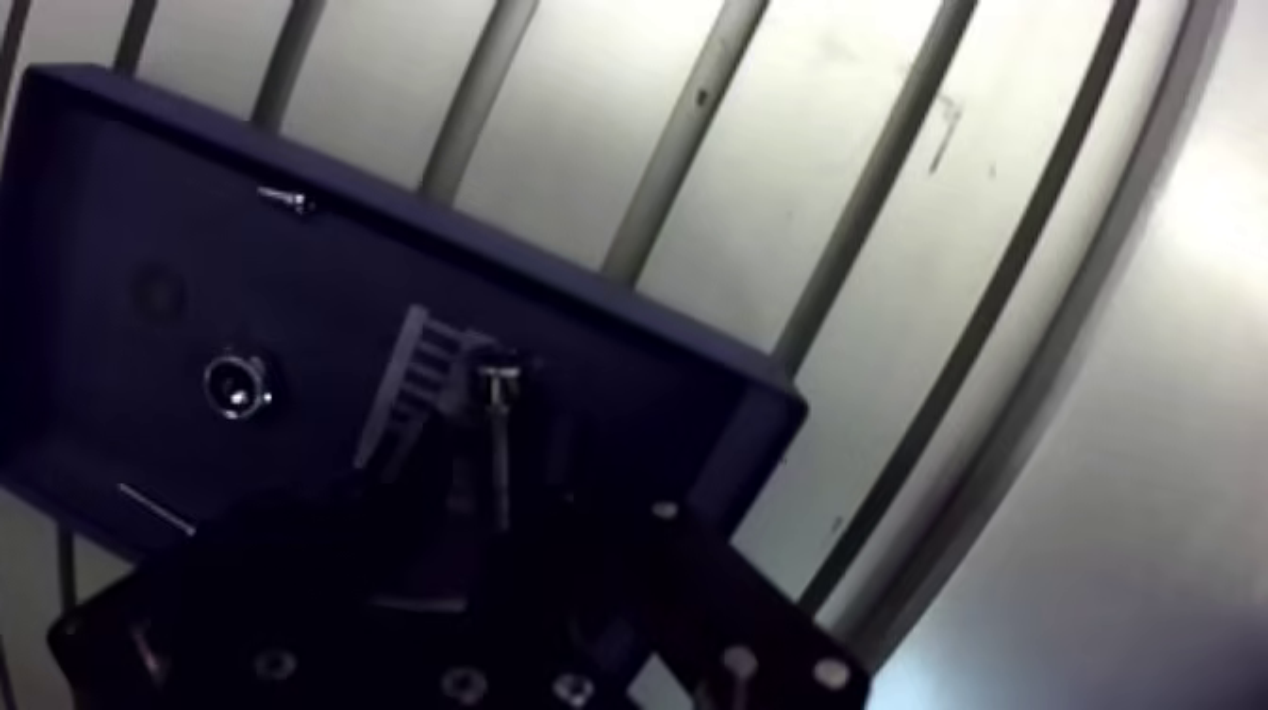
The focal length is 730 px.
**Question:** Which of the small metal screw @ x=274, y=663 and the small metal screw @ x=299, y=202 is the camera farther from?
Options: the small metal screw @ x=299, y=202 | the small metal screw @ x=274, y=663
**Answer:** the small metal screw @ x=299, y=202

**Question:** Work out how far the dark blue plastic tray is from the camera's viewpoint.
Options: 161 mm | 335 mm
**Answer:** 161 mm

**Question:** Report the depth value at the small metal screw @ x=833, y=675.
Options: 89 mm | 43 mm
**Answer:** 89 mm

